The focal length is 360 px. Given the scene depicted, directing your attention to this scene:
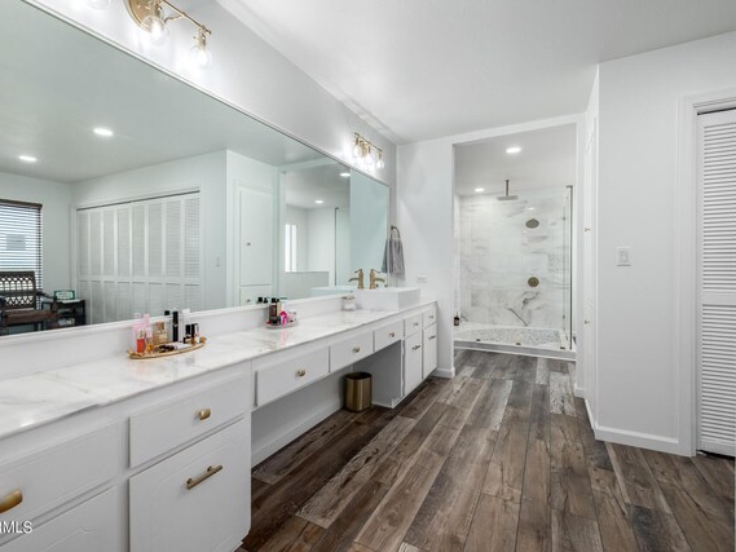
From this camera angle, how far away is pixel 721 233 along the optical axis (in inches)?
84.9

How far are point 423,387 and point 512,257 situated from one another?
11.5ft

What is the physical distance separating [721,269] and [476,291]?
422cm

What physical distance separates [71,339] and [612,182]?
297 centimetres

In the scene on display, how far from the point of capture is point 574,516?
1.66 m

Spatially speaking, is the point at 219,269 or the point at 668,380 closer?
the point at 219,269

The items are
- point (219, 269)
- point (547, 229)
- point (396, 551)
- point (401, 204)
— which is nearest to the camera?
point (396, 551)

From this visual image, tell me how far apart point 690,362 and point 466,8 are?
2.37m

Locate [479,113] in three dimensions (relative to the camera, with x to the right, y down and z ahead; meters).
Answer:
(0.94, -1.39, 3.09)

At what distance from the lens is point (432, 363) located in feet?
11.5

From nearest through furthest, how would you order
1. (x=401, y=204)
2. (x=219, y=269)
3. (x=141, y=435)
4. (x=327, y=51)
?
1. (x=141, y=435)
2. (x=219, y=269)
3. (x=327, y=51)
4. (x=401, y=204)

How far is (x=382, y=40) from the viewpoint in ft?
6.77

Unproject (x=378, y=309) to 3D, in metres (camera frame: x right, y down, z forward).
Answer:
(0.08, 0.27, 2.90)

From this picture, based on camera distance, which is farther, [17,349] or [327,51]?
[327,51]

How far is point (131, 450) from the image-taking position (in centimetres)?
96

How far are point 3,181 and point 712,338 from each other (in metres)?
3.41

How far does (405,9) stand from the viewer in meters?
1.83

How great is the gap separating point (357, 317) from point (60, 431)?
1.82m

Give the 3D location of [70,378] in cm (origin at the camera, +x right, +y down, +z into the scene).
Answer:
(-93, 32, 109)

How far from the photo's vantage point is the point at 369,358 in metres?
2.97

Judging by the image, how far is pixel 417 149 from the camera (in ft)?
12.3

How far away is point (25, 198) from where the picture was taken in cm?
112

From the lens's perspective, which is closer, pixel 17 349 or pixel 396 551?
pixel 17 349
